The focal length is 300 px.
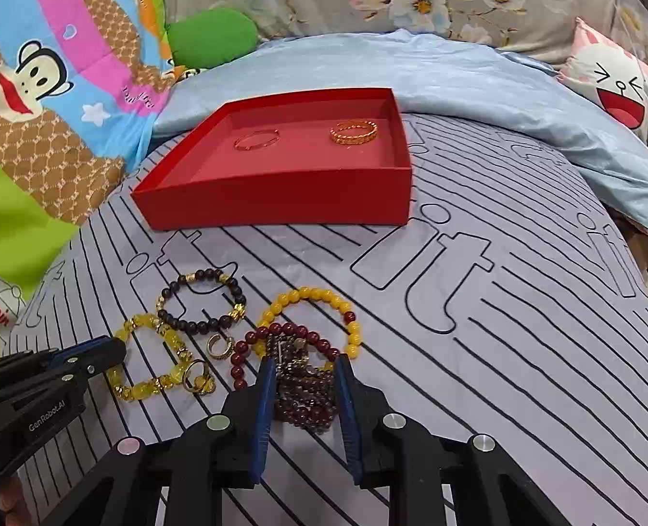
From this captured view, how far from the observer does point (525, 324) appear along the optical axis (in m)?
0.157

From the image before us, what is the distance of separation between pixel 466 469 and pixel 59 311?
339 mm

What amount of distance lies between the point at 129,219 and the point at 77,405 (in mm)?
258

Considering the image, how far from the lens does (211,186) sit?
0.214 meters

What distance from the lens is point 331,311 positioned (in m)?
0.182

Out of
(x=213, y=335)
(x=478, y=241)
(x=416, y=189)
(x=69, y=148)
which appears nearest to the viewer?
(x=213, y=335)

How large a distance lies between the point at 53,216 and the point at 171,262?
310mm

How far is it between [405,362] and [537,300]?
0.108 m

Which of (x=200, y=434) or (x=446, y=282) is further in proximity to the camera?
(x=446, y=282)

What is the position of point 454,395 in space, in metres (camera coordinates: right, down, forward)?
(0.071, 0.068, 0.137)

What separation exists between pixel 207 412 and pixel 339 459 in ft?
0.257

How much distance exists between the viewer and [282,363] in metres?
0.152

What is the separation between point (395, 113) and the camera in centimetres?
29.0

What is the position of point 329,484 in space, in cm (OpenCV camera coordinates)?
(0.5, 10.5, 11.4)

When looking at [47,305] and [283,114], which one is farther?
[283,114]

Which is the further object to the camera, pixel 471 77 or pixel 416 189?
pixel 471 77

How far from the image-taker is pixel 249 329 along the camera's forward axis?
18.0 cm

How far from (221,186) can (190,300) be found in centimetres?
8.9

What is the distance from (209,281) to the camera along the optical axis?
0.211 metres

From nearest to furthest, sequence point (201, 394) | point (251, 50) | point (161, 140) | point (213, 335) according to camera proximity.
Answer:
point (201, 394) → point (213, 335) → point (161, 140) → point (251, 50)

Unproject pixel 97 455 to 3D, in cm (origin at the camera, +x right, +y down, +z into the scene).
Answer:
(-14.6, 12.1, 12.0)

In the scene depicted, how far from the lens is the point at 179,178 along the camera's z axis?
0.300 m

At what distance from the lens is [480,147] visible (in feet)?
1.022
